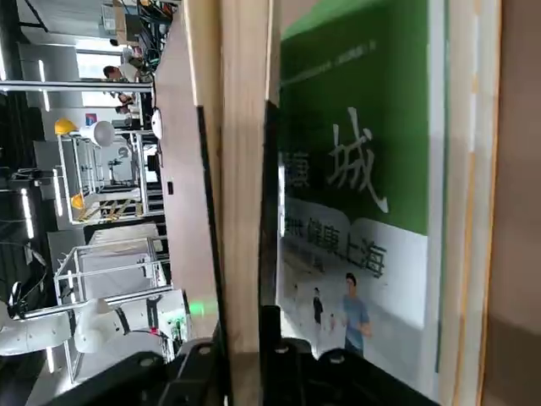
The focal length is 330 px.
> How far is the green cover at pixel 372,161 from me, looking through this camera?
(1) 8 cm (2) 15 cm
2
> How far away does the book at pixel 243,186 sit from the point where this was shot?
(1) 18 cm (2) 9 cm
2
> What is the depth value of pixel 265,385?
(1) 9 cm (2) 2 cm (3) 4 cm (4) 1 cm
1
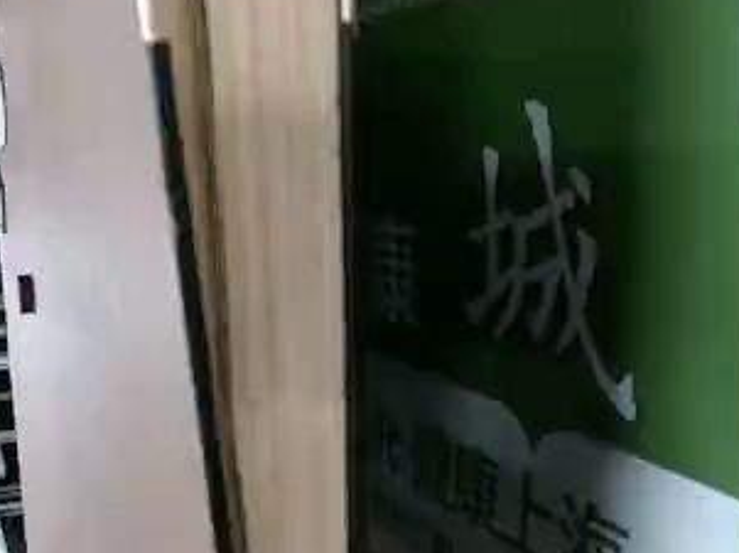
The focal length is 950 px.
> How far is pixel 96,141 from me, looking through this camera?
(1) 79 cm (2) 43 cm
1
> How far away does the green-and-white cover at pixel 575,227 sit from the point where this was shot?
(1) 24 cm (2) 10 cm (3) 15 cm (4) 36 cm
3
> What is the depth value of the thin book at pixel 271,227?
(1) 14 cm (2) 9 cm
2
